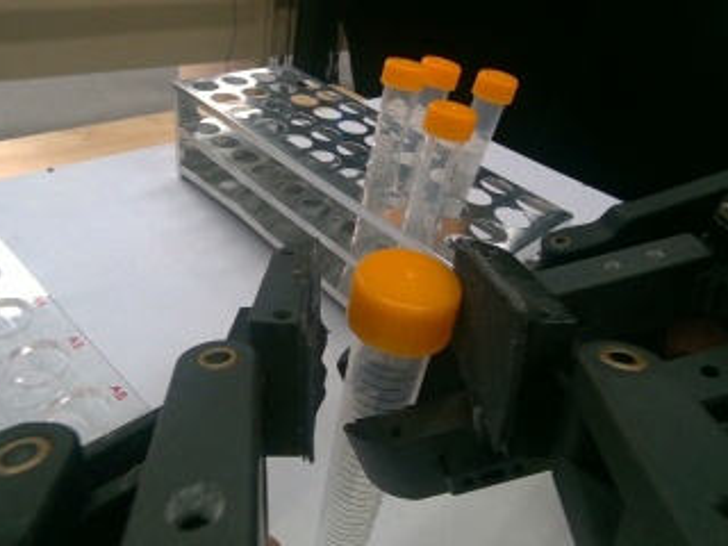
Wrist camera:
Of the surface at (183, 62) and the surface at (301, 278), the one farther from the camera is the surface at (183, 62).
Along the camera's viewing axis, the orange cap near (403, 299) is 0.085 m out.
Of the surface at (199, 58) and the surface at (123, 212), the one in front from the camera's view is the surface at (123, 212).
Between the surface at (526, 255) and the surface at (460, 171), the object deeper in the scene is the surface at (460, 171).
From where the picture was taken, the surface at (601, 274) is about 0.125 m away.
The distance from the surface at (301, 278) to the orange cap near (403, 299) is 0.019 m.
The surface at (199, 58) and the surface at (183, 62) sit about 0.056 m from each other.
